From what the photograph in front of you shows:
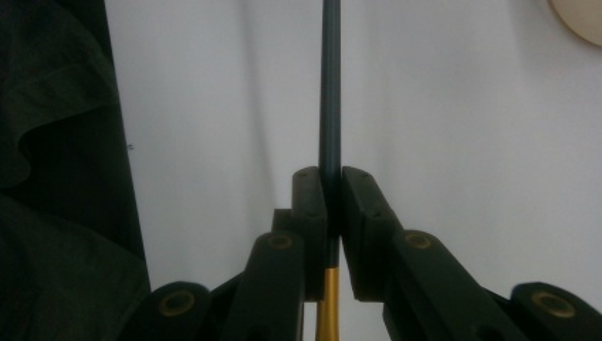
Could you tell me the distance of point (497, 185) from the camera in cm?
19.7

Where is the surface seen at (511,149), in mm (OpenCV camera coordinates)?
(137, -13, 199)

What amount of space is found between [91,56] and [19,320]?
0.197 m

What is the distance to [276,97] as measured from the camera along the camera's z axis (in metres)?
0.180

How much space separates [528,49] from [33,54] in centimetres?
34.6

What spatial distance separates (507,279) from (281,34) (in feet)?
0.681

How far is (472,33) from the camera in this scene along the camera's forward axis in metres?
0.198

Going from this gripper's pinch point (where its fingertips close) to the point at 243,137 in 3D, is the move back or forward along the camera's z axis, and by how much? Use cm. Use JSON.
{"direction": "forward", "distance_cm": 6.5}

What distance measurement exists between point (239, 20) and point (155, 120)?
75 millimetres

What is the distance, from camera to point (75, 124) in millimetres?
236

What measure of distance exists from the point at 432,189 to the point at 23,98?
28.7 cm

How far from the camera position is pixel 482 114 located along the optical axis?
19.7 cm

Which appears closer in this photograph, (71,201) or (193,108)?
(193,108)

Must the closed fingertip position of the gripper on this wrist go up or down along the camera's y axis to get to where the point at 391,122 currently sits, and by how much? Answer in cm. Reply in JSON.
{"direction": "up", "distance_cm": 3.5}

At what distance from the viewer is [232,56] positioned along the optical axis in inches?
6.99

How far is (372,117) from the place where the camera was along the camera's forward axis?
18.7 centimetres

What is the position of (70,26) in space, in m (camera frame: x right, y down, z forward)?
(-0.172, -0.108, 0.229)

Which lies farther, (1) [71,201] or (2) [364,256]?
(1) [71,201]

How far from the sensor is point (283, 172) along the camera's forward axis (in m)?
0.179

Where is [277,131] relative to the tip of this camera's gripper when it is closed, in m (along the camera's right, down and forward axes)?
(-0.022, -0.029, 0.067)

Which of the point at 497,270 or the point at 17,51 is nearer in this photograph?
the point at 497,270

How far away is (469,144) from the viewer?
0.195 metres

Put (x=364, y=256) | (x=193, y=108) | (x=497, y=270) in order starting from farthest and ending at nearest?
(x=497, y=270) → (x=193, y=108) → (x=364, y=256)

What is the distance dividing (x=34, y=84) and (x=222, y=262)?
0.630 ft

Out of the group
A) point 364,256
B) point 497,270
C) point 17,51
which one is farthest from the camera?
point 17,51

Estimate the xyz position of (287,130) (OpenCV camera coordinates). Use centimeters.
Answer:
(-0.8, -2.3, 18.0)

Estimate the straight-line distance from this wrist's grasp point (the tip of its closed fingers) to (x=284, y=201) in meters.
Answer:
0.069
